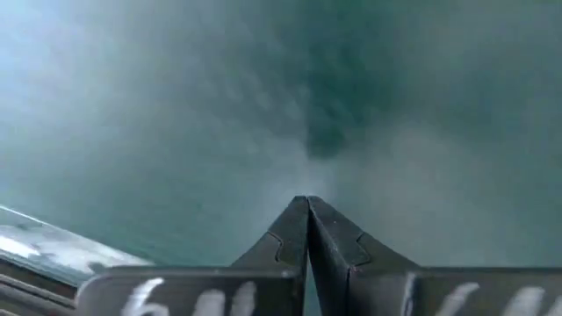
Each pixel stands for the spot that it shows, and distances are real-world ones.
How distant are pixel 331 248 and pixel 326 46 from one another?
0.066 metres

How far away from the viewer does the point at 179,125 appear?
125 mm

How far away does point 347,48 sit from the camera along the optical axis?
0.312 ft

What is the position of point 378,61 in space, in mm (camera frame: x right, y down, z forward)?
(33, -34, 97)

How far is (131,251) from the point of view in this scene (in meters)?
0.174

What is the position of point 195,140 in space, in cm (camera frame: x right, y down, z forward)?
(-3.9, -0.9, 12.7)

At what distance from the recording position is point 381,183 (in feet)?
0.373

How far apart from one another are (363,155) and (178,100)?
0.262 ft

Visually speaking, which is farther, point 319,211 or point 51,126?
point 51,126

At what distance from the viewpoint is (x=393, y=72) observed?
98 mm

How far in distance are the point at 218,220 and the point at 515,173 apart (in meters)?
0.129

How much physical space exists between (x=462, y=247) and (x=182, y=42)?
0.143 meters

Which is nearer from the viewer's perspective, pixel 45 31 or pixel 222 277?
pixel 222 277

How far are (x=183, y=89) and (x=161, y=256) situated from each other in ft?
0.353

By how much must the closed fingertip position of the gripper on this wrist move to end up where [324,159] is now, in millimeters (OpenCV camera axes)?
(7, -20, 6)

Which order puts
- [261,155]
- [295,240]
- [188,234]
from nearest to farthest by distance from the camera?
[295,240], [261,155], [188,234]

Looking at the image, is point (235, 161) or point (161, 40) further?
point (235, 161)

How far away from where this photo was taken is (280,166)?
122 millimetres

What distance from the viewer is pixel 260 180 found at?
0.129m

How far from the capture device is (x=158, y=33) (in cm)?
10.5

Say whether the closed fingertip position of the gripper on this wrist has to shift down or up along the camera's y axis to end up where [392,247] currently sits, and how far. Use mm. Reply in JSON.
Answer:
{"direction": "down", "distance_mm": 21}

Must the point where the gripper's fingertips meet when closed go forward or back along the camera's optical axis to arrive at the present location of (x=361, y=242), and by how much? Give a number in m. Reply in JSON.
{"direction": "back", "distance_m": 0.041}

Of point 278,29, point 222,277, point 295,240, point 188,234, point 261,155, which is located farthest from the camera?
point 188,234

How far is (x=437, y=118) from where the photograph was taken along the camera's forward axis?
10.2cm

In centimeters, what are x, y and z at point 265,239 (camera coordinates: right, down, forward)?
(-0.4, 1.9, 7.0)

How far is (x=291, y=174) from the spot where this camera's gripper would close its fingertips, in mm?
19
